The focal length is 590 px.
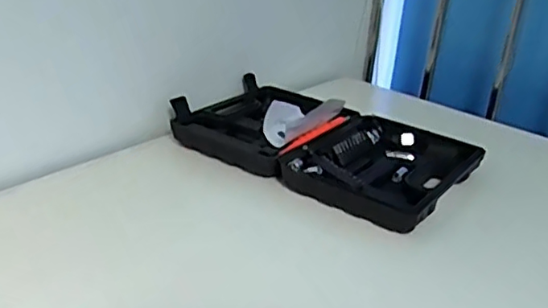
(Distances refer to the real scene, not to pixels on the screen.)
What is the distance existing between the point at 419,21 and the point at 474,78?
0.153m

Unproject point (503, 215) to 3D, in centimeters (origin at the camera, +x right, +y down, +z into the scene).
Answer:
(38.1, 10.3, 99.0)

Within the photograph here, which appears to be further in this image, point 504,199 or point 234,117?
point 504,199

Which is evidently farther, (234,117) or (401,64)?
(401,64)

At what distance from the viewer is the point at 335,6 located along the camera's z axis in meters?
1.110

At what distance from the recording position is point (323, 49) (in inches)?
45.13

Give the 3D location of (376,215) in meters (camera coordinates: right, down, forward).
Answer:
(0.104, 0.063, 0.605)

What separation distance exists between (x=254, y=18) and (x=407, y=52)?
314mm

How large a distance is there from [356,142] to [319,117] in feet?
0.184

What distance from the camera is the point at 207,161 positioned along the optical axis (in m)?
0.720

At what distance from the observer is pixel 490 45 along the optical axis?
0.992m

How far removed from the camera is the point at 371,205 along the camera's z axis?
606mm

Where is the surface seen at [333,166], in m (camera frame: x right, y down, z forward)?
(0.067, 0.013, 0.664)

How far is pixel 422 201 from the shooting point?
0.608 m

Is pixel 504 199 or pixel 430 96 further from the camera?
pixel 430 96

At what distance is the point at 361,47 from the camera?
3.660 ft

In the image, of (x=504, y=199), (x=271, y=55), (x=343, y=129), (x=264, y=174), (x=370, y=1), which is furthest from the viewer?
(x=271, y=55)

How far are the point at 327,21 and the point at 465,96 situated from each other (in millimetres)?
290

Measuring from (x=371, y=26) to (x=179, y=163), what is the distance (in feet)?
1.778

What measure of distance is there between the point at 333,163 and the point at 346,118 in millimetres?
162

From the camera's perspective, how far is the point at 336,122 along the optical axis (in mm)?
798

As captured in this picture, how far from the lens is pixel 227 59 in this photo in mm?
913

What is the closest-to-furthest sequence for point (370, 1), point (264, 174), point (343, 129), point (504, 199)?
point (264, 174) → point (343, 129) → point (504, 199) → point (370, 1)
